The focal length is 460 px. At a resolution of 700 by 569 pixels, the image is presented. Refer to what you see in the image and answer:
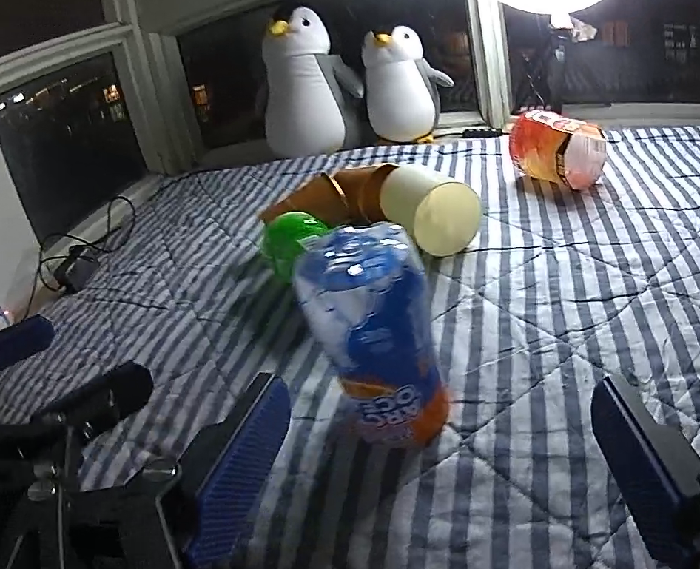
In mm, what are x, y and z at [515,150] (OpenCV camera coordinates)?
(194, -160, 501)

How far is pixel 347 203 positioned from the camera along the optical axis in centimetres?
48.5

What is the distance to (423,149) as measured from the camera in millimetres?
681

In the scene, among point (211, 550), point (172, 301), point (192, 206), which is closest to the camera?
point (211, 550)

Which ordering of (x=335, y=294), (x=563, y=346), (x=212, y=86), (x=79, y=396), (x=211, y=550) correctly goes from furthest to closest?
(x=212, y=86), (x=563, y=346), (x=335, y=294), (x=79, y=396), (x=211, y=550)

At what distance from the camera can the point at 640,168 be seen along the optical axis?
0.479m

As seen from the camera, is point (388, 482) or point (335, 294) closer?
point (335, 294)

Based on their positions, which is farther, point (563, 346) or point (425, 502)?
point (563, 346)

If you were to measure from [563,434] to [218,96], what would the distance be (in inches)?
38.66

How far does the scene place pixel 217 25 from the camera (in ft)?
2.772

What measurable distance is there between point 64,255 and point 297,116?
0.492 meters

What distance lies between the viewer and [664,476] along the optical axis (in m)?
0.067

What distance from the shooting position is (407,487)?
24.4cm

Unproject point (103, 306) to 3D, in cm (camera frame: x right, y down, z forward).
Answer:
(-31.8, 3.2, 52.3)

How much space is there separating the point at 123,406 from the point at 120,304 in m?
0.415

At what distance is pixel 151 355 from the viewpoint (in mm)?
411

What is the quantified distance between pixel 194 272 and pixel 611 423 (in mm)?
507

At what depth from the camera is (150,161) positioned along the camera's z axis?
98.4 centimetres

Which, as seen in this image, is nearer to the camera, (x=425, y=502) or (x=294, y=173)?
(x=425, y=502)

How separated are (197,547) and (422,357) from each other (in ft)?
0.594

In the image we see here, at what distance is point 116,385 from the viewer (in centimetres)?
15.4

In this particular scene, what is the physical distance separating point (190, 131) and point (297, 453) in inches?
36.07

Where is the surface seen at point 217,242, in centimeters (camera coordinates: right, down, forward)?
(-17.8, -5.3, 59.1)
